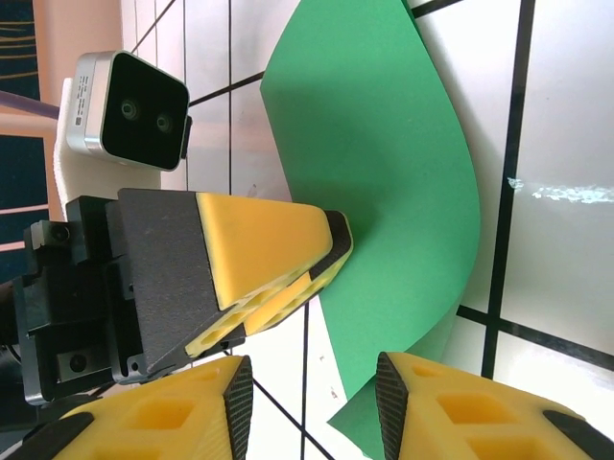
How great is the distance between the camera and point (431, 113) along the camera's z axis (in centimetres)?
12.7

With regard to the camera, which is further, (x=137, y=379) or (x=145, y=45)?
(x=145, y=45)

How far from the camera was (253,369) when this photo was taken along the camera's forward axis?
10.25 inches

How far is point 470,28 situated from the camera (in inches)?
4.54

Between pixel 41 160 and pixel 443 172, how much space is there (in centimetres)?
64.5

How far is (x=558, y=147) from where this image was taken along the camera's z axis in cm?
9.8

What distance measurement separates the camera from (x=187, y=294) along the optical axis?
111 mm

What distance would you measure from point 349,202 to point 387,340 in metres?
0.058

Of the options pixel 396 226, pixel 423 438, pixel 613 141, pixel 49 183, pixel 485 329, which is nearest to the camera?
pixel 423 438

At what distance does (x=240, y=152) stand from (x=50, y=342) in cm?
16.5

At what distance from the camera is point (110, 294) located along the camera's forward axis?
0.434 feet

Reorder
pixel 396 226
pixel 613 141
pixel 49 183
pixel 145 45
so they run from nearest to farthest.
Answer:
pixel 613 141, pixel 396 226, pixel 145 45, pixel 49 183

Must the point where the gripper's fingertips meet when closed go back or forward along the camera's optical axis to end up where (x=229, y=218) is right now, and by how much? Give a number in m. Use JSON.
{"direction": "forward", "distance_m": 0.018}

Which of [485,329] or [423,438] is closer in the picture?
[423,438]

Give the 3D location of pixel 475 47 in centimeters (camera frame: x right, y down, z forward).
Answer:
(5.1, -5.7, 11.5)

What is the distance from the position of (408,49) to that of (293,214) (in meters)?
0.072

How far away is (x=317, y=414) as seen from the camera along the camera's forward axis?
0.655 feet

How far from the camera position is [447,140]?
0.123m

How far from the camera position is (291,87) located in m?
0.188

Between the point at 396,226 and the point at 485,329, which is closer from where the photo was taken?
the point at 485,329

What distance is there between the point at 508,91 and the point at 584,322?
0.216 feet

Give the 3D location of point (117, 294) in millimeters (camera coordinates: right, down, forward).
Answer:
(-67, 22, 134)

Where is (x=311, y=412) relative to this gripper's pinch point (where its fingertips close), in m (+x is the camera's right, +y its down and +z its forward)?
(0.000, 0.062, 0.111)

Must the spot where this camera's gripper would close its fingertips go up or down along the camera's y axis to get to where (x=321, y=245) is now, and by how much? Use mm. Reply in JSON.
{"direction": "up", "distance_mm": 31}

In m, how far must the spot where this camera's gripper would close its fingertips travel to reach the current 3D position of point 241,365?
0.019

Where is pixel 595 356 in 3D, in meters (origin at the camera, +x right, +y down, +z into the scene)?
(0.073, 0.031, 0.094)

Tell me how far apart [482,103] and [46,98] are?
0.657m
